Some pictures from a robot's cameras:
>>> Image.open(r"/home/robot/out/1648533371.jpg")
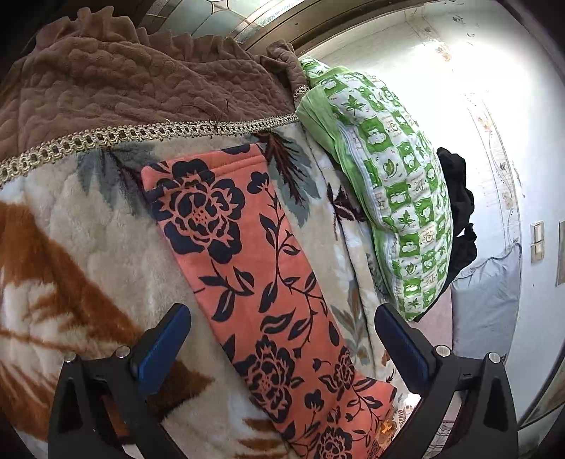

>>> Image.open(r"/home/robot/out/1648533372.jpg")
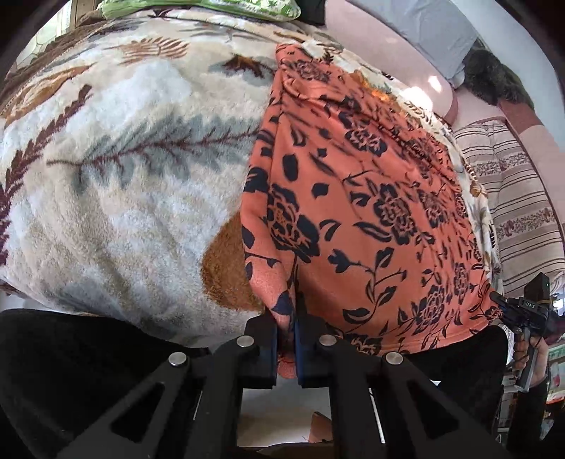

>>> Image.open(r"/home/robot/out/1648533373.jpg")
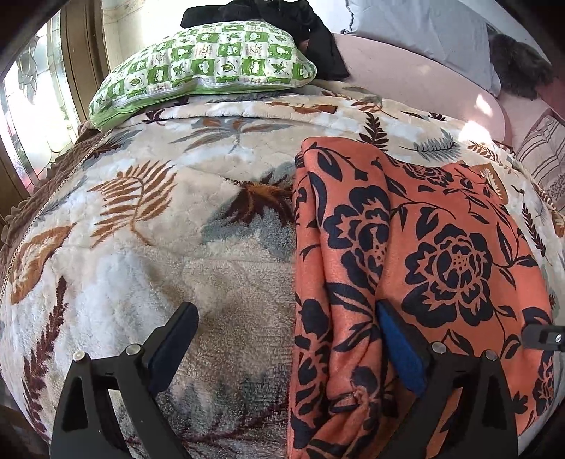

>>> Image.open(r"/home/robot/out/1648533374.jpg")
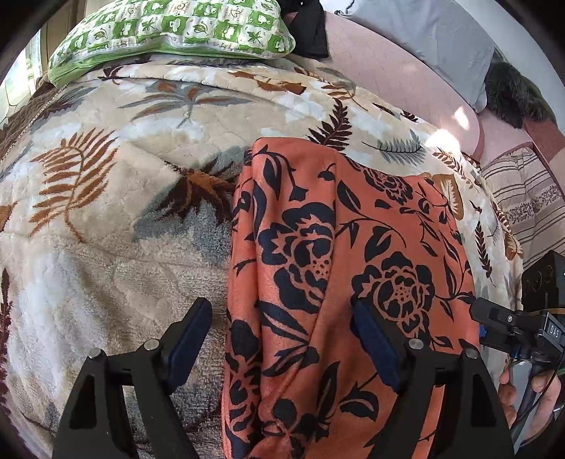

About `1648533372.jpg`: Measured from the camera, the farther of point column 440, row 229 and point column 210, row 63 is point column 440, row 229.
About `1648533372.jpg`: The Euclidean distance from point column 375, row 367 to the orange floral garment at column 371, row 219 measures 151 mm.
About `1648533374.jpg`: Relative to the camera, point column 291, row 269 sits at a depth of 103 mm.
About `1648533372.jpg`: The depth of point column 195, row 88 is 159 mm.
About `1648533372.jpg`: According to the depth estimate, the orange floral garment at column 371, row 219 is 192 mm from the camera.
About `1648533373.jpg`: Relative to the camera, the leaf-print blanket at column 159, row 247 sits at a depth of 138 mm.
